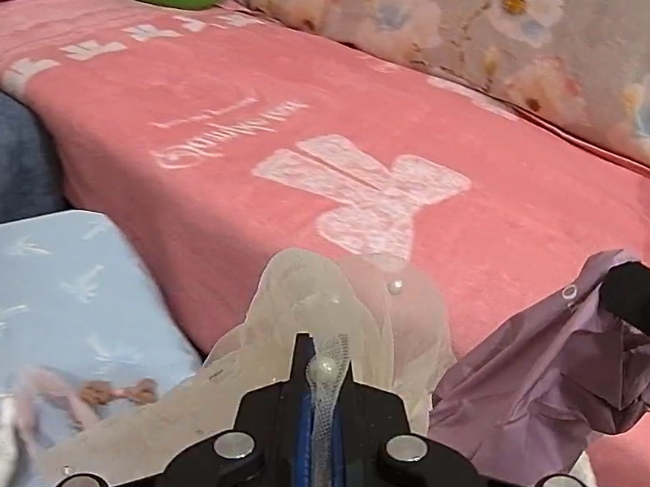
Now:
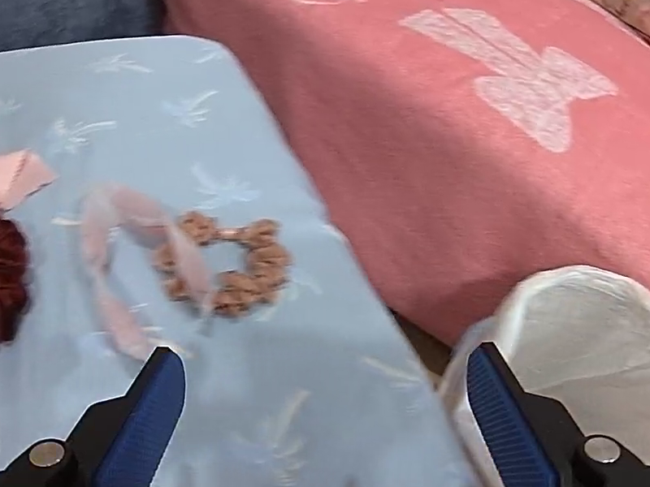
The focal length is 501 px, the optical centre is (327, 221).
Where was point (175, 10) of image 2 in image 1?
[69, 169]
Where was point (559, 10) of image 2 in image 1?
[418, 108]
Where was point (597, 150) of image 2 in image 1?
[439, 256]
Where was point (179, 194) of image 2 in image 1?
[81, 363]
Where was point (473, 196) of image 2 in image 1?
hidden
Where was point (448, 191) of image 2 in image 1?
hidden
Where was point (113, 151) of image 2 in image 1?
[28, 331]
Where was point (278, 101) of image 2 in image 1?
[163, 252]
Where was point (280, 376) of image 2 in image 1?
out of view
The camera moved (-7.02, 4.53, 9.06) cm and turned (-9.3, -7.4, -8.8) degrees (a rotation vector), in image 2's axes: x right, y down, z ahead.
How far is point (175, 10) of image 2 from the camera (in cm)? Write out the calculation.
Match in image 1: (69, 169)
Lens distortion: too large to triangulate
Depth ≈ 61.6 cm
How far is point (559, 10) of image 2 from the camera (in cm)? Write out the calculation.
Match in image 1: (418, 108)
Lens distortion: too large to triangulate
Depth ≈ 70.0 cm
